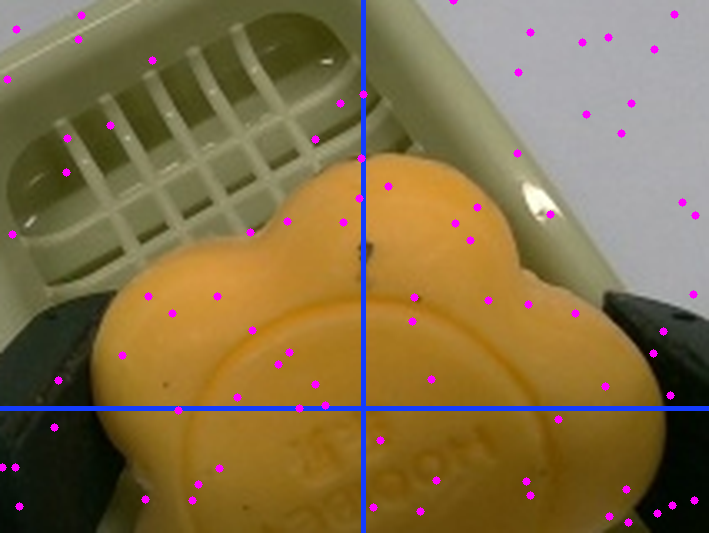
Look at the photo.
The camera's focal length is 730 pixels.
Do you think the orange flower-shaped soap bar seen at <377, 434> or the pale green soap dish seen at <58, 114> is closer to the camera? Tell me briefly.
The orange flower-shaped soap bar is nearer.
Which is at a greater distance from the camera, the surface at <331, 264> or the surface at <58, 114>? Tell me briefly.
The more distant is the surface at <58, 114>.
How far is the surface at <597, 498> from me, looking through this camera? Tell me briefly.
I'd say 71 mm.
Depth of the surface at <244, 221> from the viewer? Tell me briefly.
The camera is 125 mm from the surface at <244, 221>.
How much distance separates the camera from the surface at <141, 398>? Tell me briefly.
Roughly 67 mm from the viewpoint.
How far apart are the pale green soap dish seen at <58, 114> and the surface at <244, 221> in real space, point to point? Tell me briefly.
37 mm or so.
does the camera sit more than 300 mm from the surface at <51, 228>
No.
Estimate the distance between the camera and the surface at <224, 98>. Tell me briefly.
It's 130 mm away.
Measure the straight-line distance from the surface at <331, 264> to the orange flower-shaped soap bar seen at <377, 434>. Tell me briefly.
~16 mm
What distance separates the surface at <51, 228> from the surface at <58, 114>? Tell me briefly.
Looks like 19 mm.
